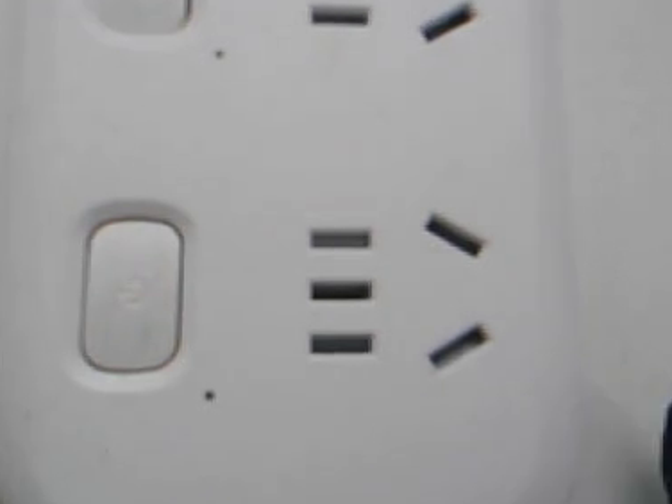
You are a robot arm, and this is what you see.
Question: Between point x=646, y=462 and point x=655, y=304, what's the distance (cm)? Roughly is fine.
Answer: Measured point to point, point x=646, y=462 and point x=655, y=304 are 2 cm apart.

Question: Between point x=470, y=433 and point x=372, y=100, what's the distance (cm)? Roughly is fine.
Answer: Measured point to point, point x=470, y=433 and point x=372, y=100 are 4 cm apart.

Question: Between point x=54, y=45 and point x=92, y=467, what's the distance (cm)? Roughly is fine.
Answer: Measured point to point, point x=54, y=45 and point x=92, y=467 are 5 cm apart.

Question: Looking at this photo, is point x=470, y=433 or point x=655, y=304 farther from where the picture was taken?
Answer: Comparing point x=655, y=304 and point x=470, y=433, the more distant object is point x=655, y=304.

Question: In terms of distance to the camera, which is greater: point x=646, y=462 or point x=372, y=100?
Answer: In this photo, of point x=646, y=462 and point x=372, y=100, the more distant one is point x=646, y=462.

